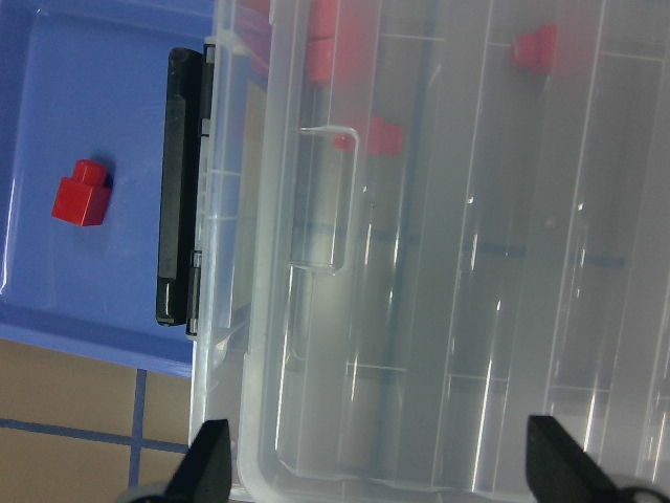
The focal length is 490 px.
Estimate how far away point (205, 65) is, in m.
0.290
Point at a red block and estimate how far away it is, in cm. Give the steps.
Pixel: (82, 198)
Endpoints: (75, 223), (93, 161)
Apparent span = √((93 − 75)² + (223 − 161)²) = 65 px
Real span ≈ 5.8 cm
Depth = focal length × real span ÷ apparent span = 490 × 5.8 ÷ 65 = 43.7 cm
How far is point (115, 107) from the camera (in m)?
0.454
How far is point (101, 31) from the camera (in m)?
0.447
